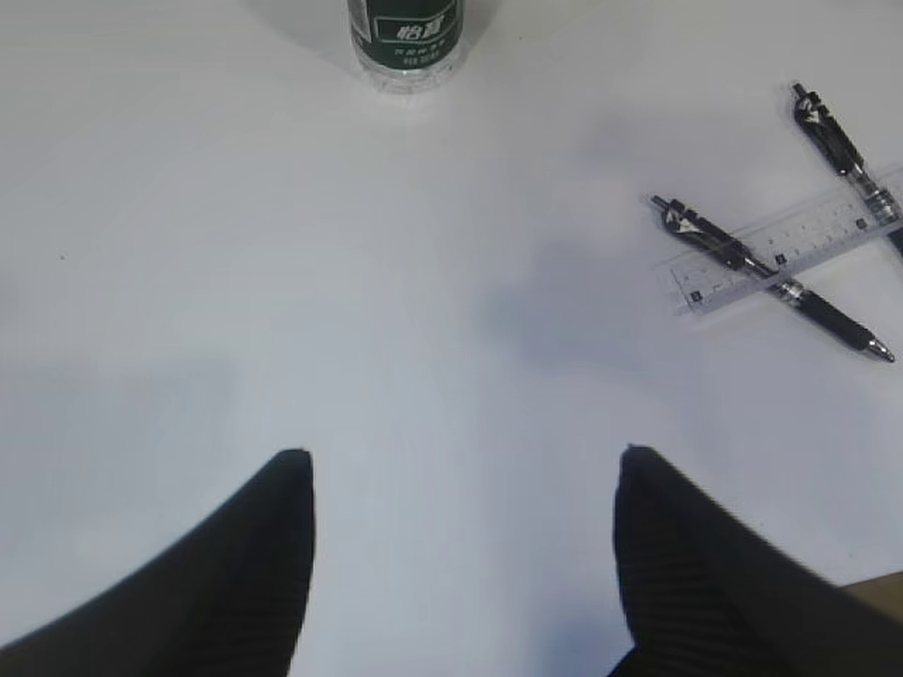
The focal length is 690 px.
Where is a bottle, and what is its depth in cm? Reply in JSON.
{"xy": [409, 48], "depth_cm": 34.6}
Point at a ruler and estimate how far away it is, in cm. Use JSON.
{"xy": [820, 232], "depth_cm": 37.3}
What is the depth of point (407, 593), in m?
0.326
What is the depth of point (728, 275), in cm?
37.1
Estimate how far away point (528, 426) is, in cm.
34.8
